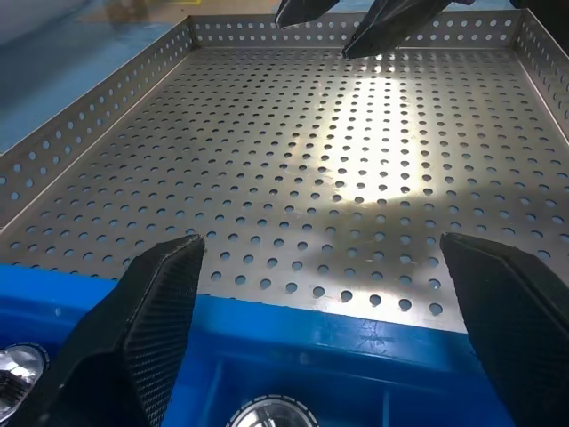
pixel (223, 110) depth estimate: 35 centimetres
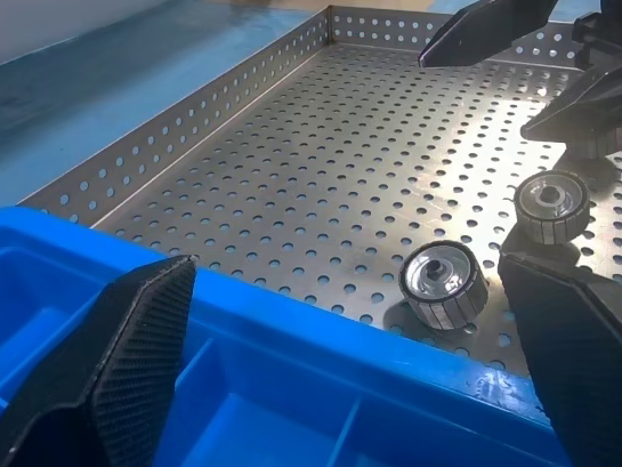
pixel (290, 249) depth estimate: 26 centimetres
